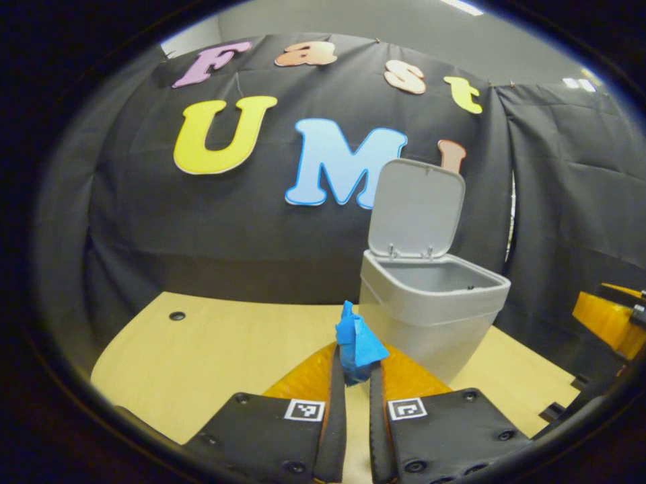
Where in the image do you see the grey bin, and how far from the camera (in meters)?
[431,316], 0.220 meters

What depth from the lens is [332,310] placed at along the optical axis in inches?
27.74

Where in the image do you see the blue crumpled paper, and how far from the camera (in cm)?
(358, 341), 11.0 cm

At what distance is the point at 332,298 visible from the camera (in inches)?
30.78

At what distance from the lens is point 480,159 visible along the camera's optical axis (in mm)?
795

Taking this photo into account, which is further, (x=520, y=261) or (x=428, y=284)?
(x=520, y=261)

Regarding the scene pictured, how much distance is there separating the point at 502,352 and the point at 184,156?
4.094ft

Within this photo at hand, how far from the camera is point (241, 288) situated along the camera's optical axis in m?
0.729

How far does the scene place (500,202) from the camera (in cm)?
84.2

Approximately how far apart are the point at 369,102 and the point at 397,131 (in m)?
0.174

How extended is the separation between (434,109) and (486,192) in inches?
21.14

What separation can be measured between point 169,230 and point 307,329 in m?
0.615

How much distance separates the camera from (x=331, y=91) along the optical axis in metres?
0.625

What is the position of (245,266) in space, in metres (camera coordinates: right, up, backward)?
(-0.271, -0.094, -0.715)

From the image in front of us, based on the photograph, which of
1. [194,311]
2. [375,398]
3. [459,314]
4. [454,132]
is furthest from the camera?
[454,132]

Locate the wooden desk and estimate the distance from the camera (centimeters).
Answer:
[220,349], 44.0 centimeters

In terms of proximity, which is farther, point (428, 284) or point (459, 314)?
point (428, 284)

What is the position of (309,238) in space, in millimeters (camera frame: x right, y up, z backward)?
(-47, 12, -727)

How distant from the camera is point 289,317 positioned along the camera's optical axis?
0.642 m

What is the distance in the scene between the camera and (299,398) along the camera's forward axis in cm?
6.8
